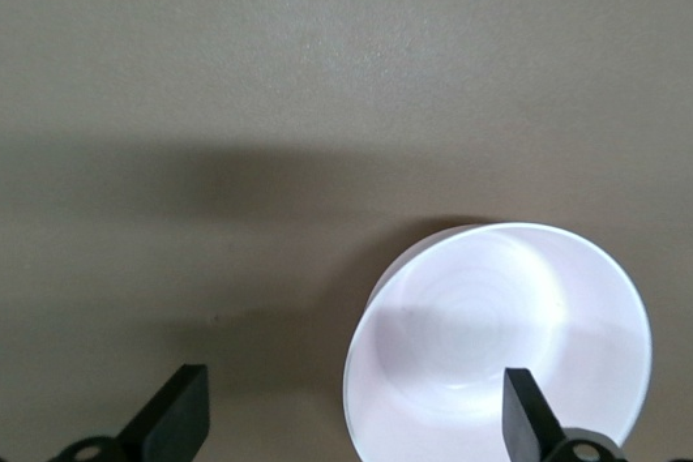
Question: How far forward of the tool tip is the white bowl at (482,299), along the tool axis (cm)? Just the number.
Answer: 6.6

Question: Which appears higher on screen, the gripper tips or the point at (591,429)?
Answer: The gripper tips.

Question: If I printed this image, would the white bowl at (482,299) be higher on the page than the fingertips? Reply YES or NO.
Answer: YES.

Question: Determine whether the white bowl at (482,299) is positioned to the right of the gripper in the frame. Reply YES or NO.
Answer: YES.

